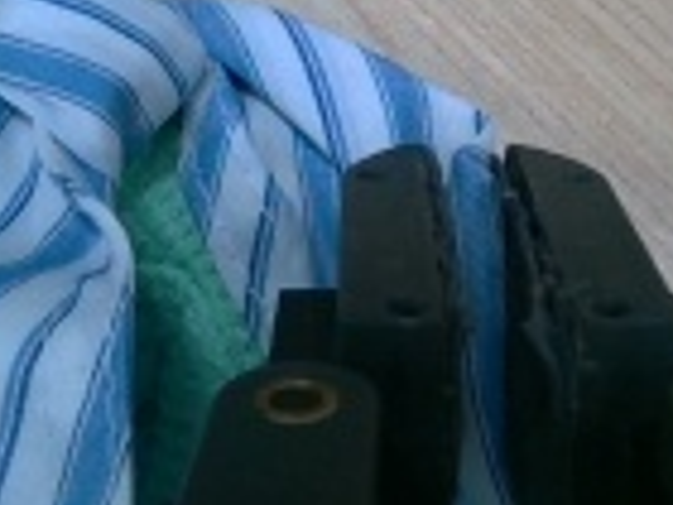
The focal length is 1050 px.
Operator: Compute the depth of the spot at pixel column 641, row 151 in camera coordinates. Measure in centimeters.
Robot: 11.7 cm
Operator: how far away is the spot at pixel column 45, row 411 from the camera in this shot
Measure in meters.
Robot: 0.079 m
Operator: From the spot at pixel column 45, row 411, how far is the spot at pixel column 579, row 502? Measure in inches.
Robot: 1.5 in
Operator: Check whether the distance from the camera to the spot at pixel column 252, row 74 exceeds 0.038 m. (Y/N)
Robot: Y
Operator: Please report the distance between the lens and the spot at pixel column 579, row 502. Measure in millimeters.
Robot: 74 mm
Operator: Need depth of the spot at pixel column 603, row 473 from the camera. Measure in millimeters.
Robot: 74 mm
